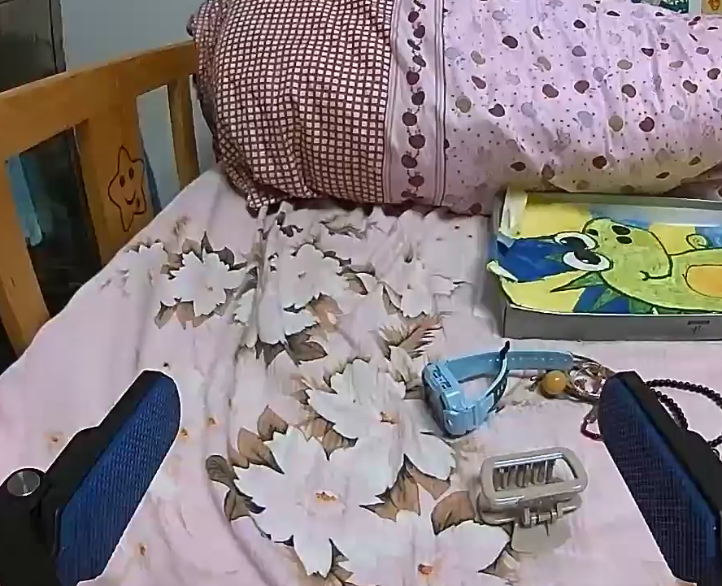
- distance camera pixel (351, 12)
Reply in plain English.
- As far as I can tell, pixel (351, 12) is 0.557 metres from the camera.
- please estimate depth for pixel (512, 355)
Reply in plain English.
- In this image, the depth of pixel (512, 355) is roughly 0.363 metres.
- Work out whether pixel (154, 350) or pixel (317, 190) is the more distant one. Reply in plain English.
- Comparing pixel (154, 350) with pixel (317, 190), the object at greater depth is pixel (317, 190).
- What's the distance between pixel (609, 210) and pixel (421, 157)? Reply in plain English.
- The distance from pixel (609, 210) to pixel (421, 157) is 0.257 metres.
